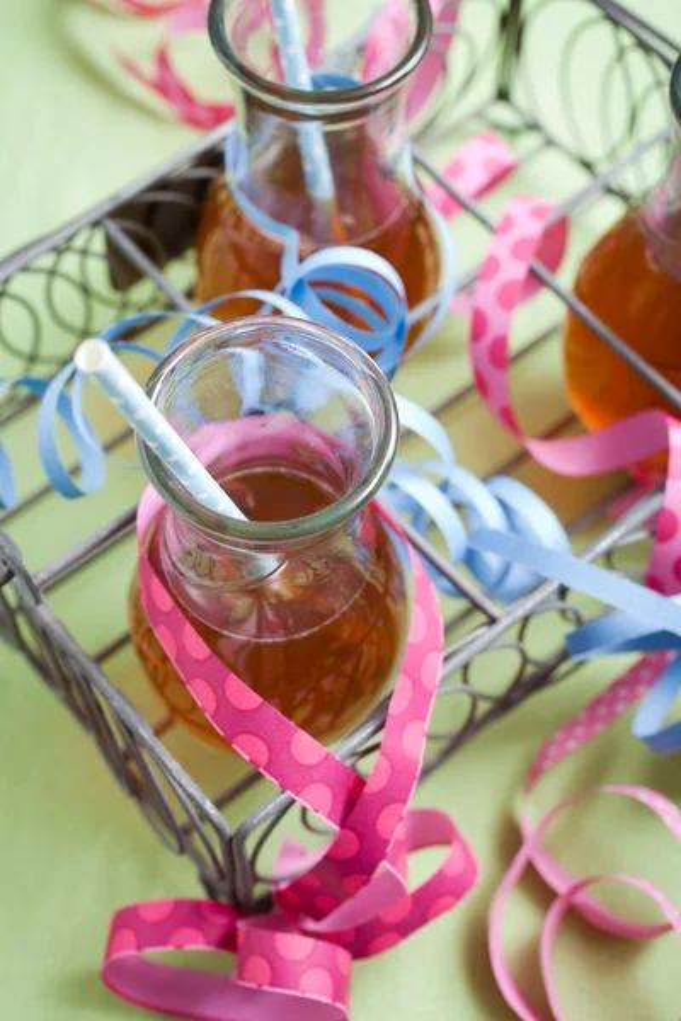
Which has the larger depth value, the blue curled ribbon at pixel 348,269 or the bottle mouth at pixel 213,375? the blue curled ribbon
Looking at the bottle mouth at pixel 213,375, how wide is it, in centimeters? 6.1 cm
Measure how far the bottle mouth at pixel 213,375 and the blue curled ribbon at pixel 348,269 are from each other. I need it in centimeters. 9.5 cm
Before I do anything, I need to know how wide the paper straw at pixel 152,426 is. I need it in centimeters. 0.7 cm
